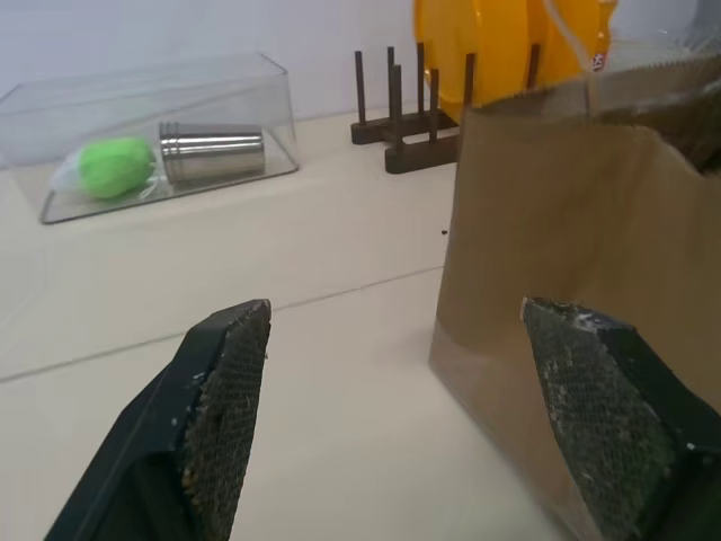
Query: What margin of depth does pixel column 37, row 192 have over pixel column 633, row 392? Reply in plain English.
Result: Depth difference is 0.302 m.
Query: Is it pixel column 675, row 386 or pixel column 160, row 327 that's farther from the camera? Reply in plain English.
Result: Looks like pixel column 160, row 327.
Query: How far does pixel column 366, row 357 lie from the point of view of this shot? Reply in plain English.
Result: Depth: 0.231 m.
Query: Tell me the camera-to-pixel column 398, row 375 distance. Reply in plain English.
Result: Somewhere near 0.219 m.
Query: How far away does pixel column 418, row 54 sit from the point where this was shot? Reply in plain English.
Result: Around 0.510 m.
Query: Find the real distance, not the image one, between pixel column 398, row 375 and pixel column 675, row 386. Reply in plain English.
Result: About 0.161 m apart.
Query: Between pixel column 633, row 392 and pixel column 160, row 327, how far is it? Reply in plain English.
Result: I'd say 0.251 m.
